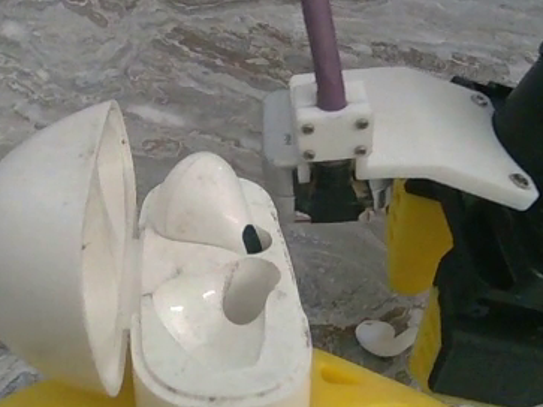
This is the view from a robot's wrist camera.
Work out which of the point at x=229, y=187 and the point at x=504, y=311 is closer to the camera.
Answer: the point at x=229, y=187
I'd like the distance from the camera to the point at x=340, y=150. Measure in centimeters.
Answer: 16.3 cm
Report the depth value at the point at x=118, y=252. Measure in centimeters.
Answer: 7.1 cm
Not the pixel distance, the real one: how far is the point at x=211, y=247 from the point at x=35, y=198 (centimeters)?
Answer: 2.6 cm
